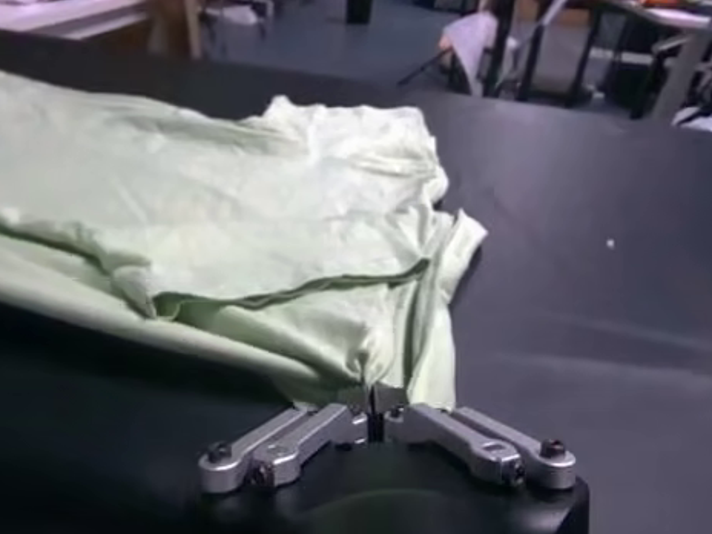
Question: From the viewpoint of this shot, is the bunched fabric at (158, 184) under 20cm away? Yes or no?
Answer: No.

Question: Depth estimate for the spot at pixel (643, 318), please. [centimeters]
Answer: Around 31.4cm.

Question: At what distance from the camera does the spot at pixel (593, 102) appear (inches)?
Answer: Around 133.6in.

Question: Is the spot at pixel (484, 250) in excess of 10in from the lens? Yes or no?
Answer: Yes.

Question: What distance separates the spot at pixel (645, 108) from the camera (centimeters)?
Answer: Around 214.7cm.

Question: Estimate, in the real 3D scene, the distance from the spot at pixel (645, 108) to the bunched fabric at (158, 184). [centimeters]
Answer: Around 232.8cm.

